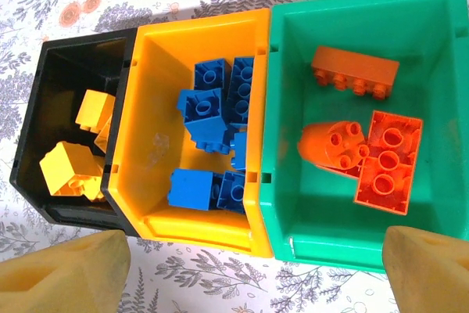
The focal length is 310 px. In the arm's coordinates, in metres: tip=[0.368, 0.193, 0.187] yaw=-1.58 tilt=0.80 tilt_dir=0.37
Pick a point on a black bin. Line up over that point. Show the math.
Black bin: pixel (47, 71)
Going straight down, the gripper lands at: (325, 227)
Offset right in the image ≈ -0.251 m
Offset up in the image ≈ 0.151 m
Image right, in the arm's axes = (cos(yaw), sin(yaw)) = (cos(-1.58), sin(-1.58)) = (-0.009, -1.000)
Image up, in the arm's axes = (-sin(yaw), cos(yaw)) = (1.000, -0.009)
Move = offset right × image right + offset up × image up = -0.251 × (-0.009, -1.000) + 0.151 × (1.000, -0.009) = (0.153, 0.250) m
Target = tip + move = (0.368, 0.193) + (0.153, 0.250) = (0.521, 0.443) m
Distance to move = √(0.153² + 0.250²) = 0.293 m
Lined up before moving (within 0.02 m)? 0.293 ≥ 0.02, so no
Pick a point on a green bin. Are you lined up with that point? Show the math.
Green bin: pixel (313, 205)
Going straight down, the gripper lands at: (325, 227)
Offset right in the image ≈ -0.012 m
Offset up in the image ≈ 0.018 m
Image right, in the arm's axes = (cos(yaw), sin(yaw)) = (cos(-1.58), sin(-1.58)) = (-0.009, -1.000)
Image up, in the arm's axes = (-sin(yaw), cos(yaw)) = (1.000, -0.009)
Move = offset right × image right + offset up × image up = -0.012 × (-0.009, -1.000) + 0.018 × (1.000, -0.009) = (0.018, 0.012) m
Target = tip + move = (0.368, 0.193) + (0.018, 0.012) = (0.386, 0.205) m
Distance to move = √(0.018² + 0.012²) = 0.022 m
Lined up (within 0.02 m)? 0.022 ≥ 0.02, so no
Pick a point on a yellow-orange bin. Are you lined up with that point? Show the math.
Yellow-orange bin: pixel (148, 41)
Going straight down, the gripper lands at: (325, 227)
Offset right in the image ≈ -0.127 m
Offset up in the image ≈ 0.154 m
Image right, in the arm's axes = (cos(yaw), sin(yaw)) = (cos(-1.58), sin(-1.58)) = (-0.009, -1.000)
Image up, in the arm's axes = (-sin(yaw), cos(yaw)) = (1.000, -0.009)
Move = offset right × image right + offset up × image up = -0.127 × (-0.009, -1.000) + 0.154 × (1.000, -0.009) = (0.155, 0.126) m
Target = tip + move = (0.368, 0.193) + (0.155, 0.126) = (0.523, 0.319) m
Distance to move = √(0.155² + 0.126²) = 0.200 m
Lined up (within 0.02 m)? 0.200 ≥ 0.02, so no
